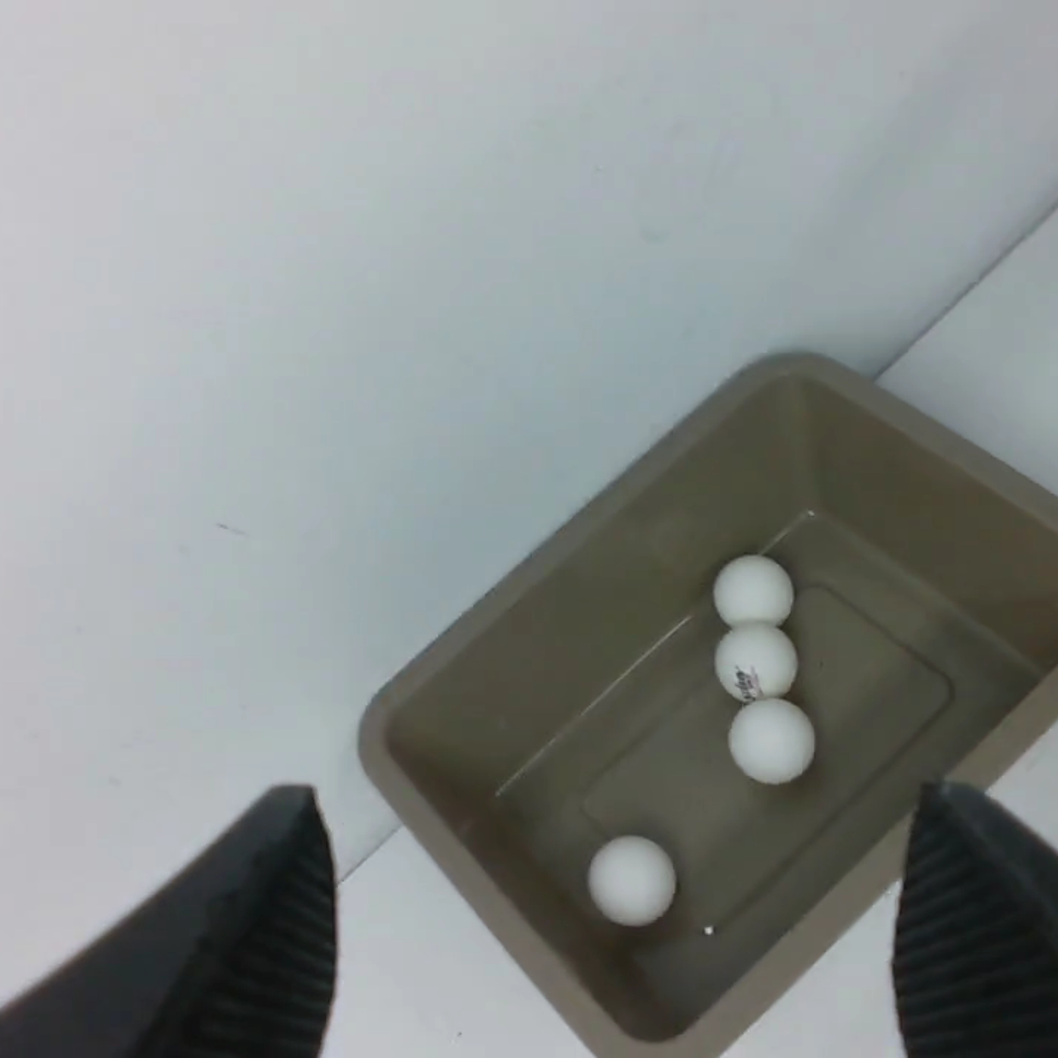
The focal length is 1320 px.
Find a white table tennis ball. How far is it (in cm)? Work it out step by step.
Position in the image: (634, 876)
Endpoints: (631, 836), (631, 926)
Size in pixels = 926 − 836 = 90 px
Real size ≈ 3.9 cm
Distance from the camera = focal length × real size / size in pixels = 1320 × 3.9 / 90 = 57.2 cm
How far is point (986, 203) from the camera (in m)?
0.737
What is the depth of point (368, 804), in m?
0.655
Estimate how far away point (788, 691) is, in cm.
66.0
